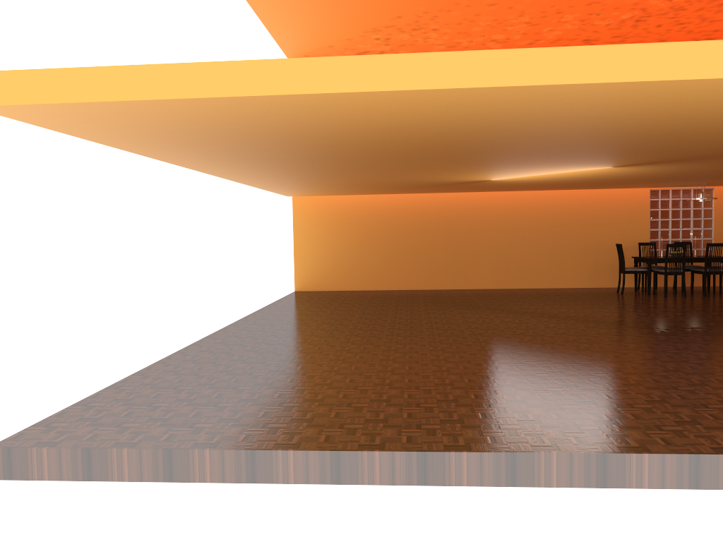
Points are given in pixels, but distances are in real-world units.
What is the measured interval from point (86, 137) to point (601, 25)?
27.5ft

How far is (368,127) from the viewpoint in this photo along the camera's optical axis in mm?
3918

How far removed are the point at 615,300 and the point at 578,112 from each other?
20.5 ft

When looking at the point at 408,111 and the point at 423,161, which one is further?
the point at 423,161

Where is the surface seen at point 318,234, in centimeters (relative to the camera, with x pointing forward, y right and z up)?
(1145, -78, 66)

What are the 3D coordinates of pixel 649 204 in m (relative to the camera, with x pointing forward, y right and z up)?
(10.96, 5.05, 1.17)

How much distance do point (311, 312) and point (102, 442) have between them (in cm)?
523

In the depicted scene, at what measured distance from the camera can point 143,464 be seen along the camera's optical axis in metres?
3.13

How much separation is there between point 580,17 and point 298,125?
7.22 m

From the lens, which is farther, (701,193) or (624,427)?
(701,193)

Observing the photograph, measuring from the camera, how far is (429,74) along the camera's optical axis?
2.90m

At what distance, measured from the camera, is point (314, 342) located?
6.08m

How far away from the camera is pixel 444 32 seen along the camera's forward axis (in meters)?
9.89

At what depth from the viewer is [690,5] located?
890 cm

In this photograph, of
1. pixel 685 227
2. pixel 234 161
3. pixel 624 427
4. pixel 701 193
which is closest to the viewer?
pixel 624 427

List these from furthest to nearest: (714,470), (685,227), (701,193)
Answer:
(685,227) → (701,193) → (714,470)

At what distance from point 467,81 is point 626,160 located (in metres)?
3.90

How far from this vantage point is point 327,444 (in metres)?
3.14

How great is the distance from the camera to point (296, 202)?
1144 centimetres

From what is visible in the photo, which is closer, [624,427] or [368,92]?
[368,92]

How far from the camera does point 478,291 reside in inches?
425

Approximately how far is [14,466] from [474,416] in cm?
244

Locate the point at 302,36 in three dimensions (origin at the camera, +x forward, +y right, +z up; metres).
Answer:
(9.96, -0.94, 3.73)
